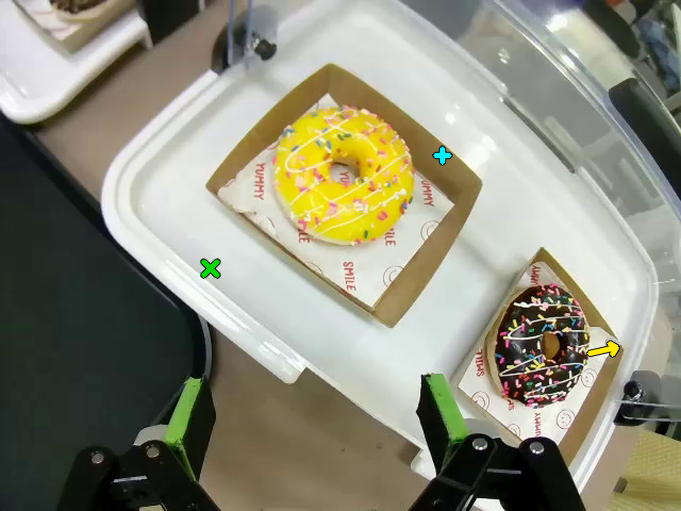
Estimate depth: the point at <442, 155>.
Looks like 25.8 centimeters.
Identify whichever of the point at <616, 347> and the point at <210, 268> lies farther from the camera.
The point at <616, 347> lies farther out.
